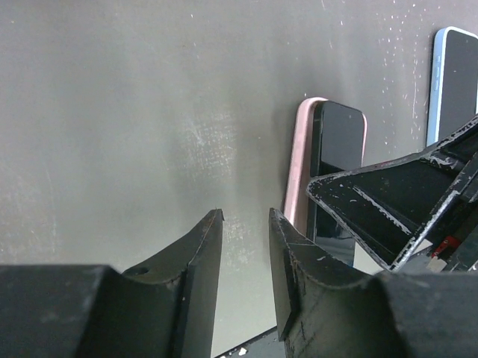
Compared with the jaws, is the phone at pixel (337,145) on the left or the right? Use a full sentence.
To line up with the phone at pixel (337,145), the gripper must shift right.

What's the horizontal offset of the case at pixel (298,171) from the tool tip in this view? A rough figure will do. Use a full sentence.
For the fingers to line up with the case at pixel (298,171), the hand should shift 4 centimetres to the right.

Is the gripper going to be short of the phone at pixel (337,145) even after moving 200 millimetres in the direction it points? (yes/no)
No.

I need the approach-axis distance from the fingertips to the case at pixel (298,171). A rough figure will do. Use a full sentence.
Counting only the direction the gripper points, the case at pixel (298,171) is ahead of the jaw tips by 8 centimetres.

